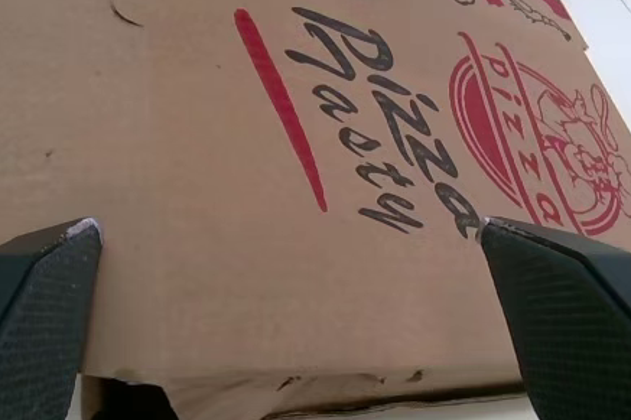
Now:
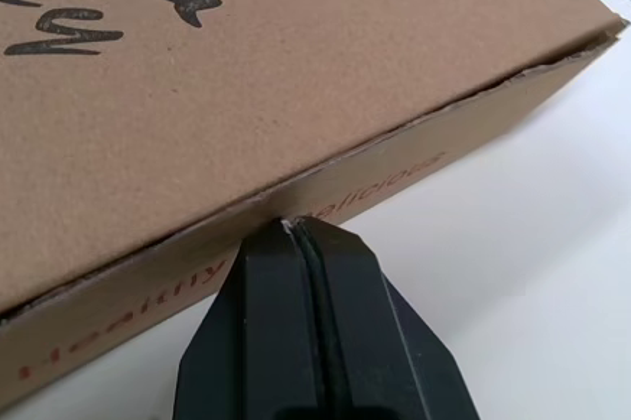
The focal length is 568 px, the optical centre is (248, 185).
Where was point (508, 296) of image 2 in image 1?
out of view
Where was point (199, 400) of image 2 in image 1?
on the gripper
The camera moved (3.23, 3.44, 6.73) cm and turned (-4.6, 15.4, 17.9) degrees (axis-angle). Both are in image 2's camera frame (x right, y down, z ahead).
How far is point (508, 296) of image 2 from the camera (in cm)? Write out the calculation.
Match in image 1: out of view, so can't triangulate
Depth ≈ 13.8 cm
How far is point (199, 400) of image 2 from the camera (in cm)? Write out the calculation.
Match in image 1: it moves with the camera, so can't triangulate
Depth ≈ 5.8 cm
